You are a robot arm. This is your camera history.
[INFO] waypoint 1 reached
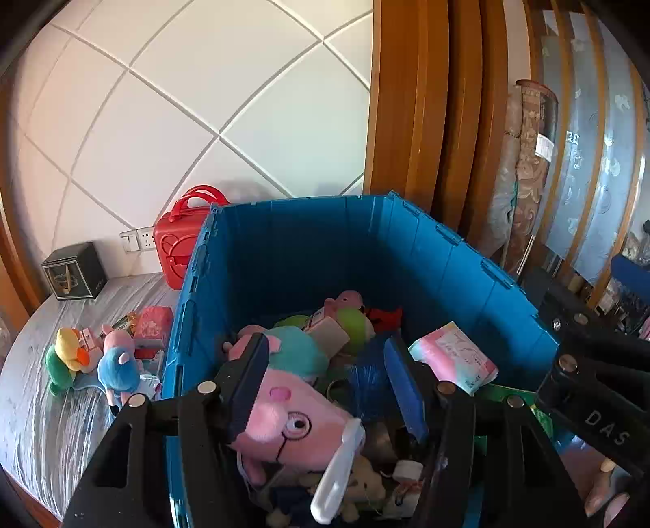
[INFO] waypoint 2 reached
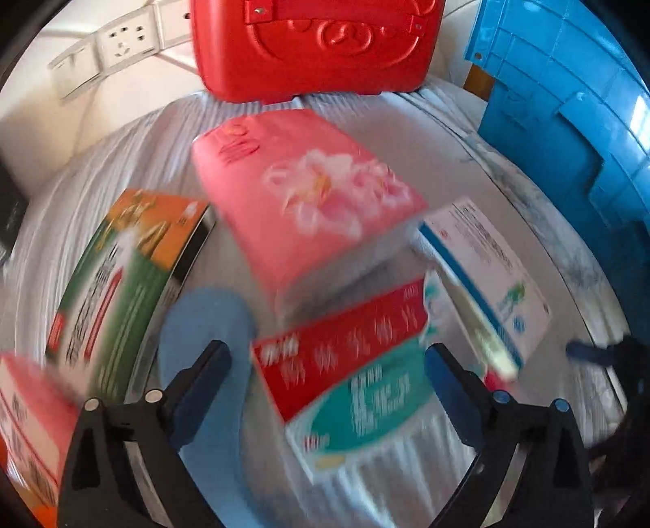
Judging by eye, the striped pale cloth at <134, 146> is 0.19 meters from the camera.
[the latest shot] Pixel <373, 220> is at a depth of 0.10 meters.
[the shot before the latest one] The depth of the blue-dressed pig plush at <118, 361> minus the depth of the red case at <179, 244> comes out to -0.26 meters.
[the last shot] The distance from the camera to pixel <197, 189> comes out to 0.17 meters.
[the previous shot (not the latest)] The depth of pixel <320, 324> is 0.31 meters.
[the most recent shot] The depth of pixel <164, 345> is 0.11 meters.
